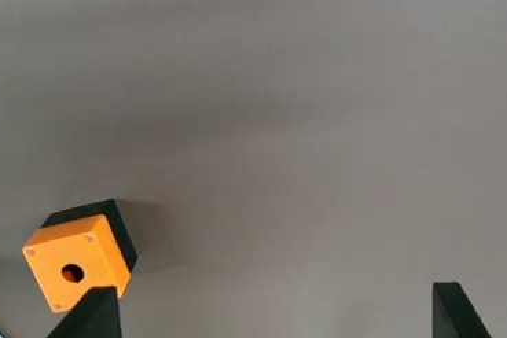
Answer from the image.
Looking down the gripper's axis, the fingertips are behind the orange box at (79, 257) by 33 cm.
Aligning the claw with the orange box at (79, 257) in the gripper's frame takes 21 cm left and 13 cm down.
